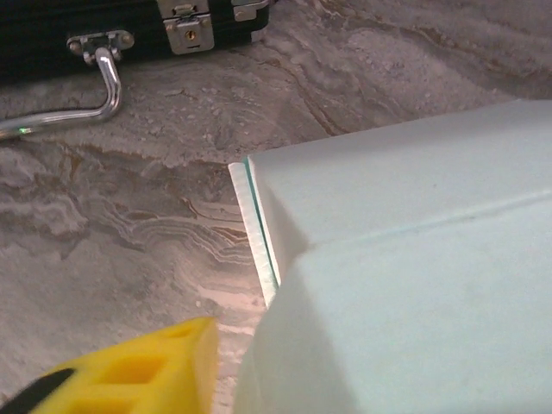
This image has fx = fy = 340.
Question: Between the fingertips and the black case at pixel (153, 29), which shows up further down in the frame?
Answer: In the frame, the fingertips appear further down.

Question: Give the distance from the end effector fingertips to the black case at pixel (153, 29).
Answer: The gap is 7.4 inches.

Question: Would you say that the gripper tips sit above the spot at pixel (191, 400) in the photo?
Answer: Yes.

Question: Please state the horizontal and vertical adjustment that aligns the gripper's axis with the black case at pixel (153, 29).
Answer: Move the gripper 3.0 inches to the left and 3.2 inches up.

